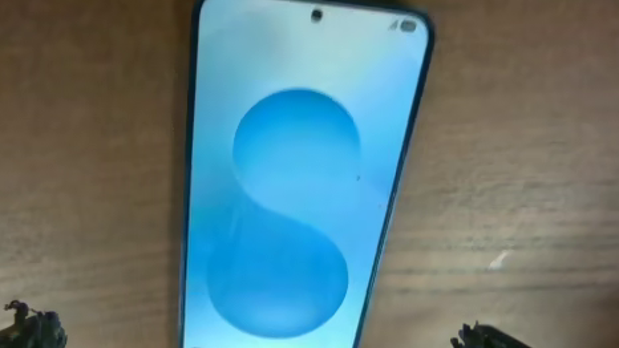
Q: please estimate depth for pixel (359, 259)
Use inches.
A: approx. 6.6 inches
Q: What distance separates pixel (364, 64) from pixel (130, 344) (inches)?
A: approx. 6.0 inches
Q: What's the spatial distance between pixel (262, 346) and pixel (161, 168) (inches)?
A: approx. 3.4 inches
